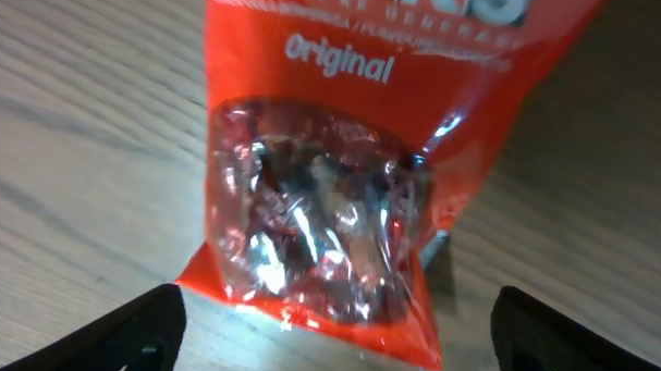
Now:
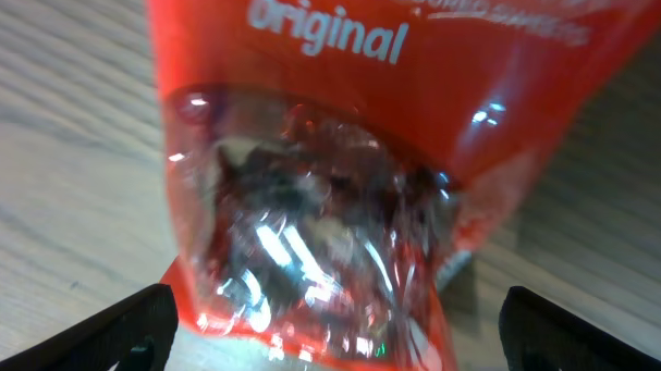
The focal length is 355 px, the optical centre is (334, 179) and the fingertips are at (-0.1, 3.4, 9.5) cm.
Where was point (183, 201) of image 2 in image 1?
[221, 188]
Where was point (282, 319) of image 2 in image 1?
[296, 286]
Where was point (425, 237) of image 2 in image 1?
[409, 211]
